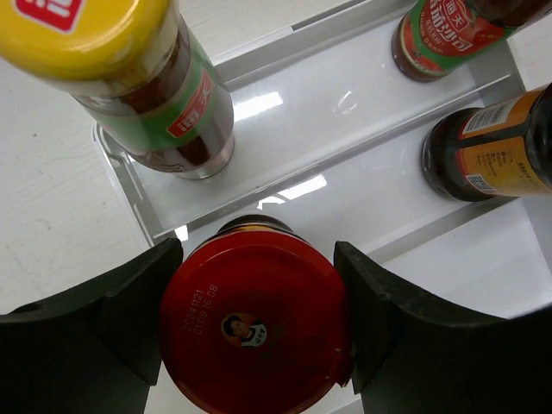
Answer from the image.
Is the red-lidded jar located at (254,332) or is point (467,321) the farther one from the camera?

red-lidded jar located at (254,332)

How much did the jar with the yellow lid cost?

Can't tell from the photo

Along the viewing direction, how far away is point (249,100)? Give it in centimetres. Leave out the unit.

24.4

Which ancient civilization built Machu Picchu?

The Inca

does the yellow-capped bottle located at (137,77) sit further than 2.6 cm away from the lens

yes

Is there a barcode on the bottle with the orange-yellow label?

Yes, a barcode is printed on its label.

Which is closest to the camera between the tray located at (345,112) and point (180,121)?

point (180,121)

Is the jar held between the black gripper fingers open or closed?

Closed

